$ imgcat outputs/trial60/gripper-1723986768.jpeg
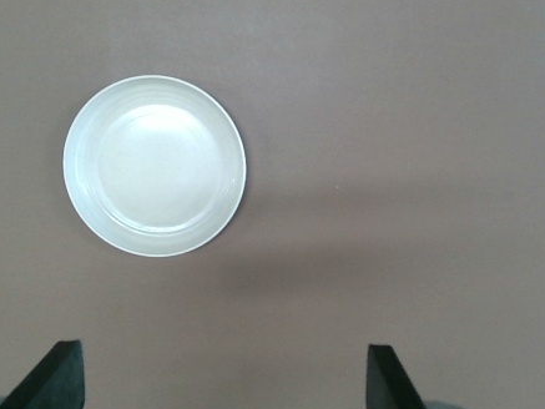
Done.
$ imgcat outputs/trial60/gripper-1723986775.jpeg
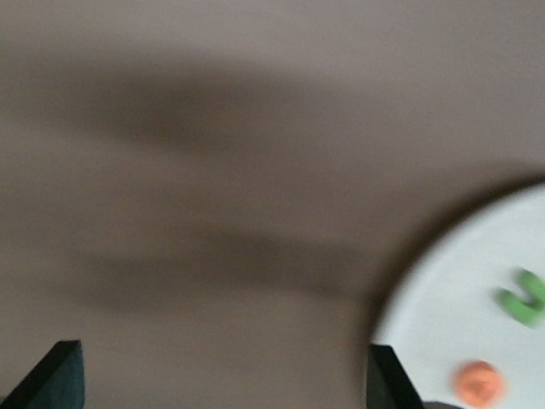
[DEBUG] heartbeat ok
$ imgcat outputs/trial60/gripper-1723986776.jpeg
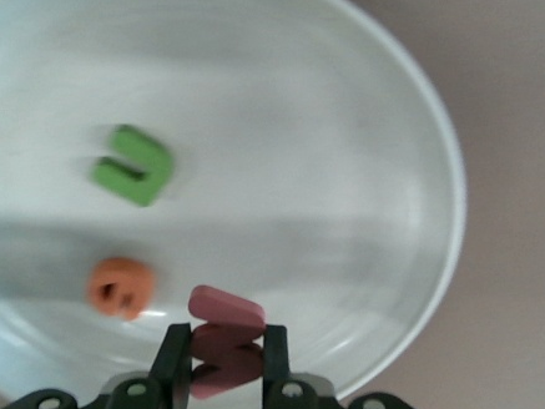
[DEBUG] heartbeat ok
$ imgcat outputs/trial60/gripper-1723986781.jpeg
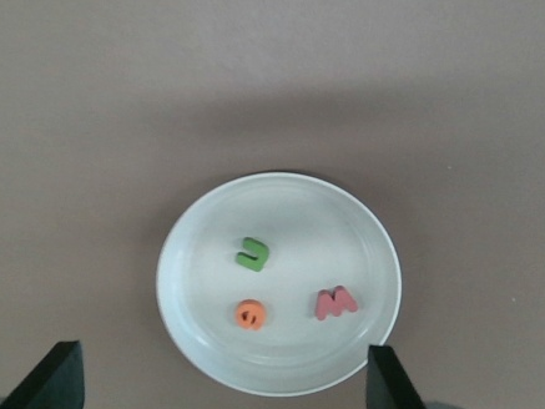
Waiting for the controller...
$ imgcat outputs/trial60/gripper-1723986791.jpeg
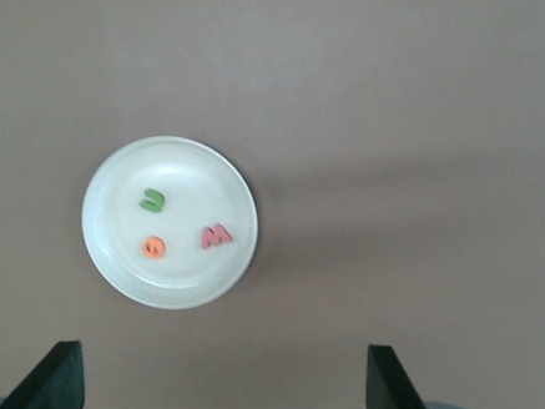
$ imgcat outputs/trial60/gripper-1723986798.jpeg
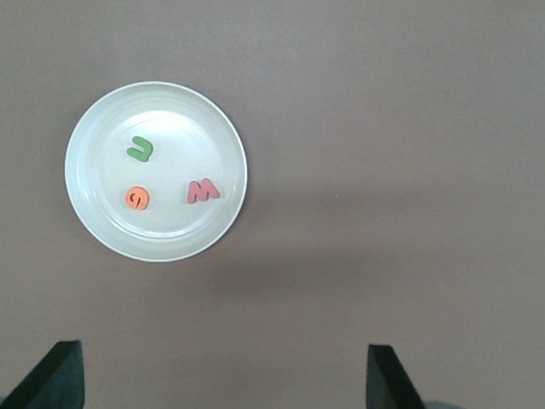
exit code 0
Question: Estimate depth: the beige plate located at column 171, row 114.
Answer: About 53.1 cm

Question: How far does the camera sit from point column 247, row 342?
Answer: About 58.8 cm

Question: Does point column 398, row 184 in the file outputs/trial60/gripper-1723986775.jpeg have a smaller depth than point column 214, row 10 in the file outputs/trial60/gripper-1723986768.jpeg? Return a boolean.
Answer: True

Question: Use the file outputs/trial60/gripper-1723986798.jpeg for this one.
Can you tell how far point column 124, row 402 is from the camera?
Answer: About 59.7 cm

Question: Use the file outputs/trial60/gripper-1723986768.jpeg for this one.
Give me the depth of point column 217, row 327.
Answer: About 58.1 cm

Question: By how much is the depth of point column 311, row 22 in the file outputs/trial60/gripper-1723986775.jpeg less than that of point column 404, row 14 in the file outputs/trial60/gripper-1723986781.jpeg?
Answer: 14.9 cm

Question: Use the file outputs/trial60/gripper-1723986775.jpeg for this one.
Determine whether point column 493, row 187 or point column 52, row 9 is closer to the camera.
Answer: Point column 52, row 9

